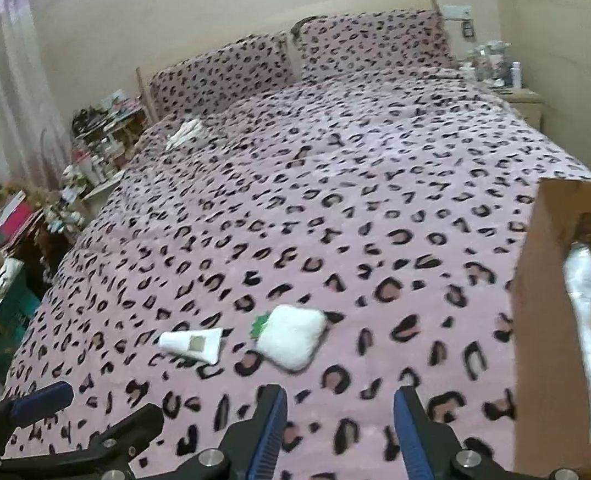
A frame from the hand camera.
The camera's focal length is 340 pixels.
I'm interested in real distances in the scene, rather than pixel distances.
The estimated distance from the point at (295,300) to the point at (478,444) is 284mm.
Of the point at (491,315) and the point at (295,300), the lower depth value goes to the point at (491,315).
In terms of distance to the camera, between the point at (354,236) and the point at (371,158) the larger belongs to the point at (371,158).
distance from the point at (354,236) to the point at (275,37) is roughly 1431mm
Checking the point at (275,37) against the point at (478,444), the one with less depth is the point at (478,444).
